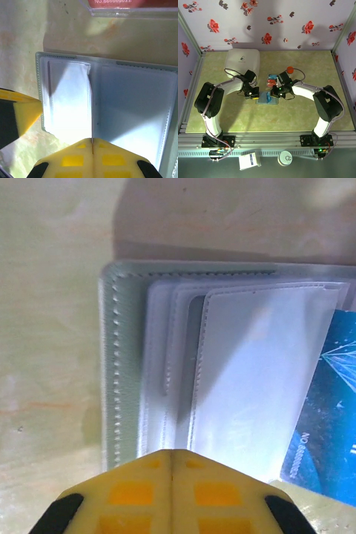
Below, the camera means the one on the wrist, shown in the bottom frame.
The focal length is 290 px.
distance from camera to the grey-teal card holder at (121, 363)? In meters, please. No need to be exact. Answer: Approximately 0.09 m
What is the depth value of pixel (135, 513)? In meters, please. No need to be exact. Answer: Approximately 0.06 m
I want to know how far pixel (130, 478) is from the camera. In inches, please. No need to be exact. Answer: Approximately 3 in
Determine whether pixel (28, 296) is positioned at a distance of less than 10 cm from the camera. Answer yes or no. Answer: Yes
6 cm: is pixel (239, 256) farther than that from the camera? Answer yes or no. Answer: Yes
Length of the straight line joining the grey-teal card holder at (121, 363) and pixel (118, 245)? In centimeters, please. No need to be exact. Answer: Approximately 3 cm
